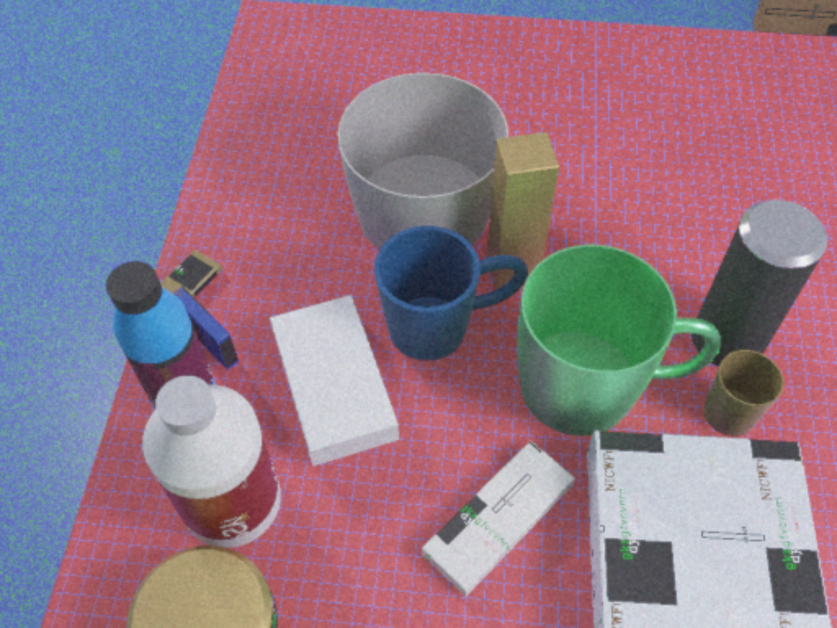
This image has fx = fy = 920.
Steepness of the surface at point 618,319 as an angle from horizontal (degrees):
84
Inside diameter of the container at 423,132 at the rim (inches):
4.8
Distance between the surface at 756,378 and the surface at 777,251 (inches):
4.4
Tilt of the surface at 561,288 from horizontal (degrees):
87
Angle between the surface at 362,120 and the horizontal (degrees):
86
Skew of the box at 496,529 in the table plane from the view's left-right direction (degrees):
45
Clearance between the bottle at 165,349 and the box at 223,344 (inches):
0.4
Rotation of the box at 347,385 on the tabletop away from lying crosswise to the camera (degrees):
71
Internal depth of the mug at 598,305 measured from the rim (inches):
3.7
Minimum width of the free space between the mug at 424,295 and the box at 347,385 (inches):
0.7
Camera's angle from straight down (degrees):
33
